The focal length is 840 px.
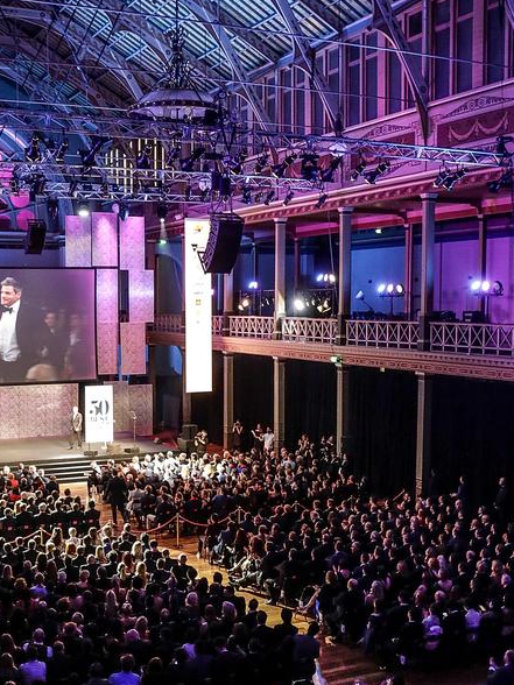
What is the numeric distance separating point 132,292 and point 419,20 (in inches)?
530

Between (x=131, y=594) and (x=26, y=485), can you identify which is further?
(x=26, y=485)

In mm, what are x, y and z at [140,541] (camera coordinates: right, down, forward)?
(-2132, 3629, 15274)

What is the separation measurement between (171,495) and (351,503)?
4037mm

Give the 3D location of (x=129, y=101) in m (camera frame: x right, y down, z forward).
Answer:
(-4.63, -8.78, 30.22)

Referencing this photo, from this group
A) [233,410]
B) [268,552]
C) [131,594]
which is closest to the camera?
[131,594]

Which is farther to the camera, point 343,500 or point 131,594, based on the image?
point 343,500

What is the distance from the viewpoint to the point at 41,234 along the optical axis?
23.5 meters

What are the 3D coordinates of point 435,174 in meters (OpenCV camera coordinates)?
(4.16, -3.94, 19.76)

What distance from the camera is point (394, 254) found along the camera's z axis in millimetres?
27652

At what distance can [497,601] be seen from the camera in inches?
477

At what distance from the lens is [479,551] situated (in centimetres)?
1456

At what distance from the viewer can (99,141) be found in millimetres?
17950

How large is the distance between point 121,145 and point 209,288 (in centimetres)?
956

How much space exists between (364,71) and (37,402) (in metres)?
15.8

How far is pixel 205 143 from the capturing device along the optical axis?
68.4ft

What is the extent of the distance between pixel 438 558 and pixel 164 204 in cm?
1442

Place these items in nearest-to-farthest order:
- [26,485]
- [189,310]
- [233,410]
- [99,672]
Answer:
[99,672], [26,485], [189,310], [233,410]

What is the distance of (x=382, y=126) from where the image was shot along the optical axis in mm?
21267

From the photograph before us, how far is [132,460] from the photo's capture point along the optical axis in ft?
78.3

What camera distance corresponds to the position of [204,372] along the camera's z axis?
23.4 m

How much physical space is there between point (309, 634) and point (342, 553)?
120 inches

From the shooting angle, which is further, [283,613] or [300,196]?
[300,196]
